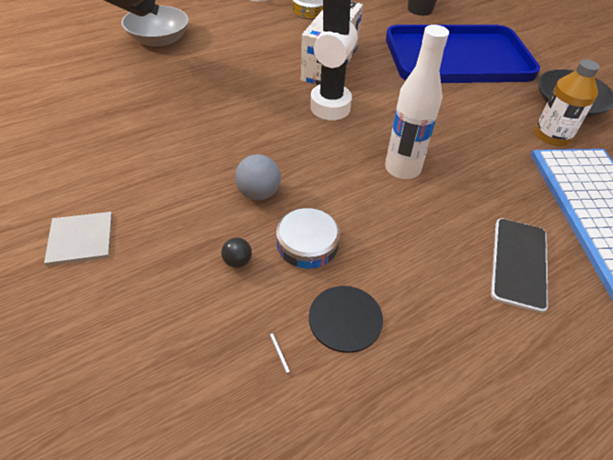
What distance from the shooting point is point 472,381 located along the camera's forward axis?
549 mm

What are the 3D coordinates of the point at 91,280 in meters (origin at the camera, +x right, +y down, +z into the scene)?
(-0.273, 0.065, 0.623)

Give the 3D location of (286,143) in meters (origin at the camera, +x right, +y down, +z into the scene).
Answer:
(-0.033, -0.145, 0.811)

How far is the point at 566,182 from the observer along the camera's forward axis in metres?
0.748

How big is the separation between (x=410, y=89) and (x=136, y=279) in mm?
444

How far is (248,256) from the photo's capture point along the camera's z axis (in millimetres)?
624

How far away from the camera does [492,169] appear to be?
788 mm

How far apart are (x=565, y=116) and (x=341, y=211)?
41.9 centimetres

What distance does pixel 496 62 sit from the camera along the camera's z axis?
100.4 cm

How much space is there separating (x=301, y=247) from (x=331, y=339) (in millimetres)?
124

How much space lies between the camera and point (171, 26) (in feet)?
3.384

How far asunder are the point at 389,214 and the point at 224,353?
31.5cm

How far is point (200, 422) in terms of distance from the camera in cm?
51.2

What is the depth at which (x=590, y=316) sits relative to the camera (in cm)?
61.0

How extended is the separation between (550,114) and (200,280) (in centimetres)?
63.8

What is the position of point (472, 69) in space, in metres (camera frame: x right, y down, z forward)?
(0.341, -0.329, 0.981)

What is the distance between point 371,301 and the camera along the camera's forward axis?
61.0 cm

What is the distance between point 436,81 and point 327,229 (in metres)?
0.250
